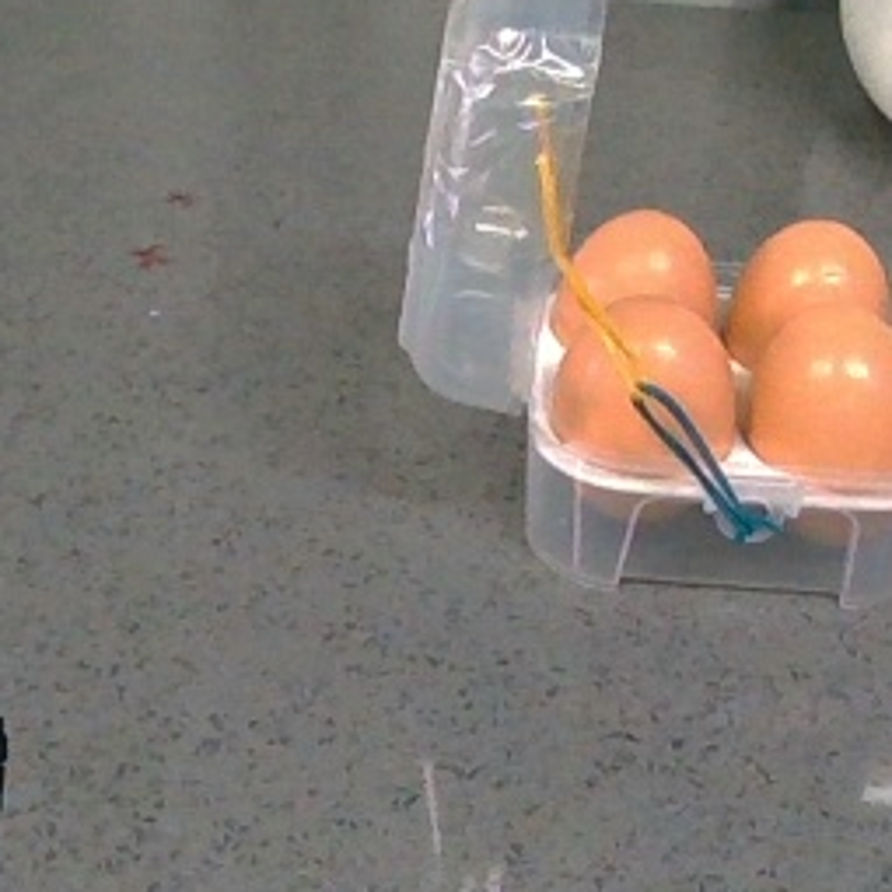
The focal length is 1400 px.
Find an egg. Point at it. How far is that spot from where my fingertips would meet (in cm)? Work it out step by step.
Where the fingertips would meet: pixel (567, 721), depth: about 10.2 cm
Egg: pixel (816, 264), depth: about 34.7 cm
Forward = object depth - fingertip depth = 34.7 - 10.2 = 24.5 cm
Right of the fingertips: about 8.4 cm
Down from the fingertips: about -6.2 cm
Straight-line distance = sqrt(forward^2 + right^2 + down^2) = sqrt(24.5^2 + 8.4^2 + (-6.2)^2) = 26.6 cm
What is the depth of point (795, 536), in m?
0.317
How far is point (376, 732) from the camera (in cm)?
28.5
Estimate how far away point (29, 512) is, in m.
0.341
